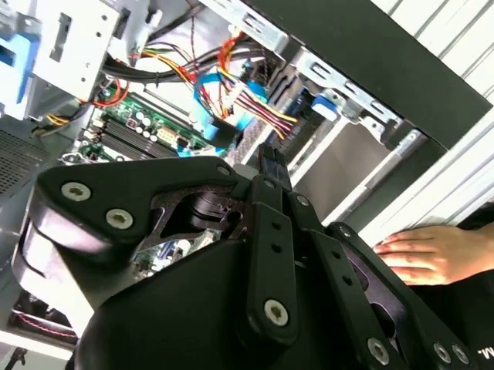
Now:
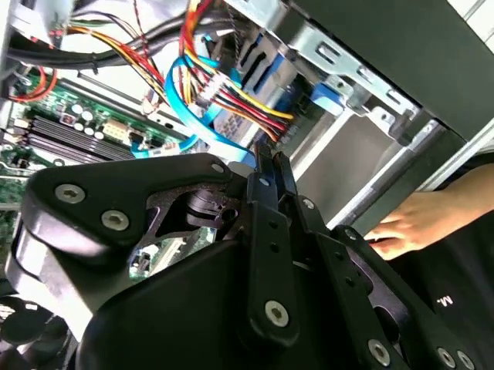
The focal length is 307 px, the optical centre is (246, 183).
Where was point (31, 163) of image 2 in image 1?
[99, 157]
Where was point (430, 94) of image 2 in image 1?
[407, 106]
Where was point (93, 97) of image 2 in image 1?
[152, 108]
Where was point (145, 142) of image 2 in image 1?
[189, 147]
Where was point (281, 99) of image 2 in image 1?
[290, 107]
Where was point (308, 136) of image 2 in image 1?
[311, 138]
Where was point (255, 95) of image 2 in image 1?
[273, 105]
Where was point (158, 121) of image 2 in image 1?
[202, 131]
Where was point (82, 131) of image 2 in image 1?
[141, 134]
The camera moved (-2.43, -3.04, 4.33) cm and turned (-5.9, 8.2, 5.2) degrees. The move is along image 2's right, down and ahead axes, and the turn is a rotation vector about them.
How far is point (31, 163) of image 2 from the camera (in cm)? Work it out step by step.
In image 1: (99, 157)
Lens distortion: small
Corrected for the turn = (99, 157) rotated by (5.9, -8.2, -5.2) degrees = (35, 138)
Shift in y = 138 − 163 = -25 px
Pixels from centre = 138 − 183 = -45 px
Depth = (focal length × move down − pixels from centre × move ahead) / shift = (307 × (-3.04) − (-45) × 4.33) / (-25) = (-933.28 − (-194.85)) / (-25) = -738.43 / (-25) = 29.5 cm
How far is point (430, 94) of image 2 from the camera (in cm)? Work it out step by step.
In image 1: (407, 106)
Lens distortion: small
Corrected for the turn = (407, 106) rotated by (5.9, -8.2, -5.2) degrees = (350, 65)
Shift in x = 350 − 430 = -80 px
Pixels from centre = 350 − 246 = 104 px
Depth = (focal length × move right − pixels from centre × move ahead) / shift = (307 × (-2.43) − 104 × 4.33) / (-80) = (-746.01 − 450.32) / (-80) = -1196.33 / (-80) = 15.0 cm
